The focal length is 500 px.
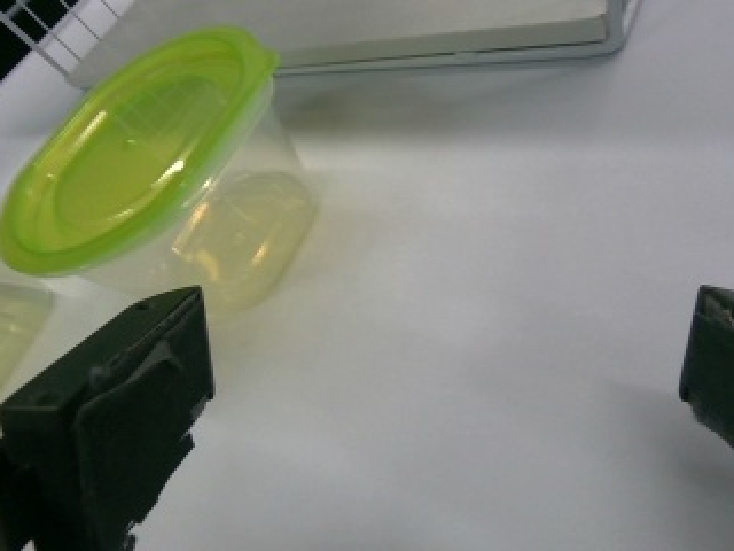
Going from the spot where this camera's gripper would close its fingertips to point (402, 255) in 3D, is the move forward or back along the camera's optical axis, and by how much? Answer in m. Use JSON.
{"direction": "forward", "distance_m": 0.058}

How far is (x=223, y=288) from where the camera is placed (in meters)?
0.203

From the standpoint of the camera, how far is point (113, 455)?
66 mm

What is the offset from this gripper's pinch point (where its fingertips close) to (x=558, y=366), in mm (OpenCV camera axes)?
(33, 17, 15)

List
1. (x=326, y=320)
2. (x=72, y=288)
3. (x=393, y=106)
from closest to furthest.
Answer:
(x=326, y=320) < (x=393, y=106) < (x=72, y=288)

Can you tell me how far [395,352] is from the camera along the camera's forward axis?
5.96 inches

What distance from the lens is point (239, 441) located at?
0.162 metres

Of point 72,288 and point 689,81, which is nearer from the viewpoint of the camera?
point 689,81

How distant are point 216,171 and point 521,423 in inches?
4.14

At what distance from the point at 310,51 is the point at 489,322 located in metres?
0.168

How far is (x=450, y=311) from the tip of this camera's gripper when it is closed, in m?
0.040

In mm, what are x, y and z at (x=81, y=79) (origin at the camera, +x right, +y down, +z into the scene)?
(-208, -144, 377)

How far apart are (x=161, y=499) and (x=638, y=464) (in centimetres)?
14.3

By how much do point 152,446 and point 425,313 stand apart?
0.312 ft

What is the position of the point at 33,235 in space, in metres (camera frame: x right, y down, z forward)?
(-0.107, -0.013, 0.167)

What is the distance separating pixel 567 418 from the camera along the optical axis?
119mm

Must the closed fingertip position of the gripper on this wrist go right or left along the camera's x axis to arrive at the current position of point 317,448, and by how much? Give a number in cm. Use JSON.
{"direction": "left", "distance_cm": 3.1}

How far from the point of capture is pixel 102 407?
64 mm

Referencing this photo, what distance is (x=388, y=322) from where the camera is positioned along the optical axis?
0.158 metres

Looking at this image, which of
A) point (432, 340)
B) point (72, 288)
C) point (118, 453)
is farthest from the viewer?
point (72, 288)

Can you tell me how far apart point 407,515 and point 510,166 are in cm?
11.4

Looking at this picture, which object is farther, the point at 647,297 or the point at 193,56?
the point at 193,56

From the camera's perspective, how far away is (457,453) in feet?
0.417

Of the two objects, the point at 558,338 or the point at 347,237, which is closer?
the point at 558,338

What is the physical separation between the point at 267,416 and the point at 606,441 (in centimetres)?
10.1

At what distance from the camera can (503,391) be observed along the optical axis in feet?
0.425

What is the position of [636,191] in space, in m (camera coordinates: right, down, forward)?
(0.079, -0.025, 0.141)
